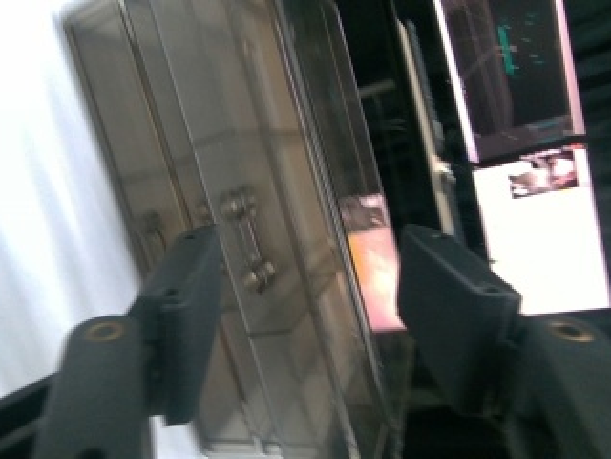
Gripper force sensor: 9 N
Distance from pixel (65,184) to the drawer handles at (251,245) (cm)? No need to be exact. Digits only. 8
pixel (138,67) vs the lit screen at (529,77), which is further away lit screen at (529,77)
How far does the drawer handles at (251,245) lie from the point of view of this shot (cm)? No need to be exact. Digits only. 18
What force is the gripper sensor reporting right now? 9 N
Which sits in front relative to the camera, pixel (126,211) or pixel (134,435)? pixel (134,435)
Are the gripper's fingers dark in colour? Yes, the fingers are dark grey or black.
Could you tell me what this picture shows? A tilted, slightly blurry view past two dark gripper fingers shows a shiny grey-brown panelled surface with metal handles, a pale curtain-like area on the left and bright screens on the right.
